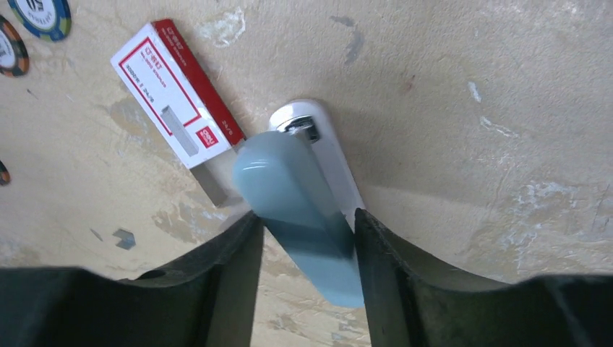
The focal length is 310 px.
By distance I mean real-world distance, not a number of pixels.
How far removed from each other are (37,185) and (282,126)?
24.2 cm

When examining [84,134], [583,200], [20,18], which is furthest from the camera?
[84,134]

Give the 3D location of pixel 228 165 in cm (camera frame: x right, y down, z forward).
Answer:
(-4.9, -0.7, 18.3)

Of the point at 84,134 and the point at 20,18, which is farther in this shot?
the point at 84,134

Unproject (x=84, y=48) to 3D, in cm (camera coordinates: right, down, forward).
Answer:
(-12.9, -7.3, 17.6)

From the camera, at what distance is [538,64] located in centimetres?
11.8

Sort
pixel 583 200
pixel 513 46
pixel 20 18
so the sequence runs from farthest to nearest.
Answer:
pixel 20 18 → pixel 583 200 → pixel 513 46

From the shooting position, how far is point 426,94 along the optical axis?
13.5 centimetres

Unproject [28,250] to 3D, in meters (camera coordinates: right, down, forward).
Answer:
(-0.301, 0.077, 0.329)

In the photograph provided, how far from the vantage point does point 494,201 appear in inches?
5.91

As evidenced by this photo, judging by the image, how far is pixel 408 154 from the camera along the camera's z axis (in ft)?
0.50

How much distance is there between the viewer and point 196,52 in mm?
157

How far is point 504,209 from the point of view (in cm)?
15.0

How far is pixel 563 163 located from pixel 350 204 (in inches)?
3.84

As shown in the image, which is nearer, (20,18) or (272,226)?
(272,226)

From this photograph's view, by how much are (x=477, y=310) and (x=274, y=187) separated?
0.08m

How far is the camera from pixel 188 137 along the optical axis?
16.7 cm

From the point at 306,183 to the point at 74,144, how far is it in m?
0.20

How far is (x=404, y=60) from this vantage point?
13.1 centimetres

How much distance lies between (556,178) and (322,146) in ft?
0.34

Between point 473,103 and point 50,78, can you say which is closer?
point 473,103

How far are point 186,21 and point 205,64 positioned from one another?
0.069 feet

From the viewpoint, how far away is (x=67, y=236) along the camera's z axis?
0.29 metres
